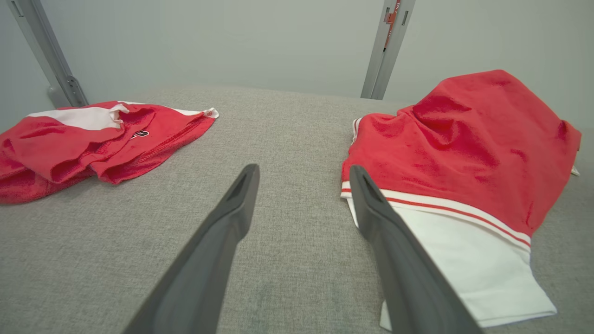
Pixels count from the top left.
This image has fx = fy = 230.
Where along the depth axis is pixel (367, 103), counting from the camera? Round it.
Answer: about 41 centimeters
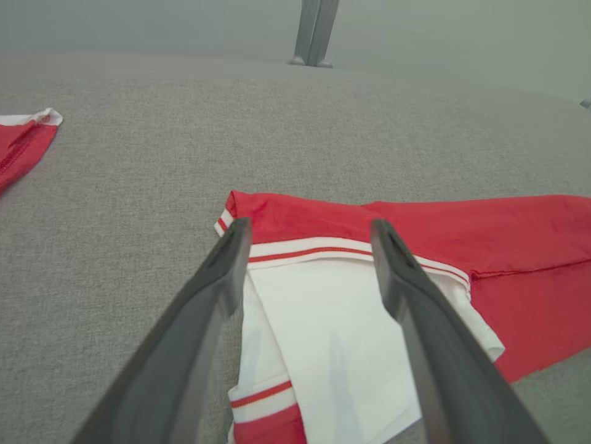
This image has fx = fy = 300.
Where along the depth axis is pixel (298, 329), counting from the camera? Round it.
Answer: about 19 centimeters
